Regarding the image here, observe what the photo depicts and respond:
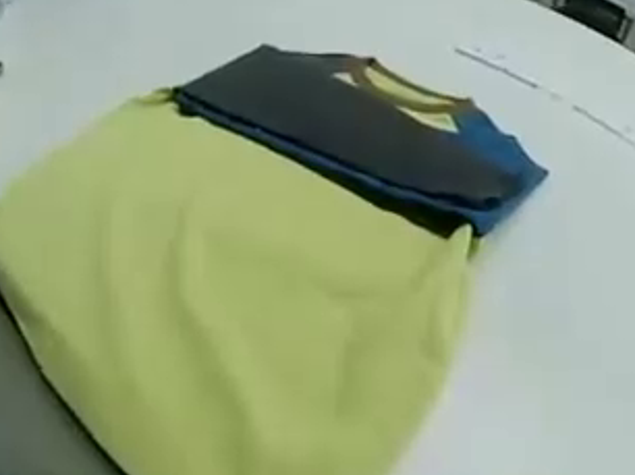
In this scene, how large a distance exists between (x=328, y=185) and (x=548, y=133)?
27.2 cm

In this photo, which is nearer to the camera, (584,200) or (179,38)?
(584,200)

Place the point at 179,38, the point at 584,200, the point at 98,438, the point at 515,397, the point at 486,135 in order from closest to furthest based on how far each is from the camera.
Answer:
the point at 98,438, the point at 515,397, the point at 584,200, the point at 486,135, the point at 179,38

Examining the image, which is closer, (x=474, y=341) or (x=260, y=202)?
(x=474, y=341)

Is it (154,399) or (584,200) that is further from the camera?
(584,200)

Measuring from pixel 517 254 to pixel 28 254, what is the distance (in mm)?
347

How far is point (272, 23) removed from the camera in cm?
56.7

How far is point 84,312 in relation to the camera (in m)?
0.234

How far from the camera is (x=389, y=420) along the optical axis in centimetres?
20.0

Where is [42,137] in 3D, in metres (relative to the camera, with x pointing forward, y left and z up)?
(0.366, 0.267, 0.108)

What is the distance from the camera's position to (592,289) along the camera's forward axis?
10.81 inches

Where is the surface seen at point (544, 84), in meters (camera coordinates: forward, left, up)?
(0.515, -0.305, 0.218)

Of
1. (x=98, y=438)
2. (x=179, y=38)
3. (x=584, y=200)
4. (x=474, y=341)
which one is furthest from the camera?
(x=179, y=38)

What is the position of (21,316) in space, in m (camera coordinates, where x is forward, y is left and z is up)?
(0.230, 0.187, -0.044)

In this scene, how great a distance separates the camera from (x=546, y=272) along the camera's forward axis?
28.2 cm

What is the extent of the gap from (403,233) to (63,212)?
248 mm

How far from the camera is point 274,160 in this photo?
33.9 centimetres

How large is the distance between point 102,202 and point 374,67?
32.5cm

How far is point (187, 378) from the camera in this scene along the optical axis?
211mm

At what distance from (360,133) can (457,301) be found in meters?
0.178

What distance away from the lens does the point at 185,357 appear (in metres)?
0.219

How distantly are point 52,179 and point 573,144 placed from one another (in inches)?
20.00

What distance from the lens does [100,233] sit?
0.278m
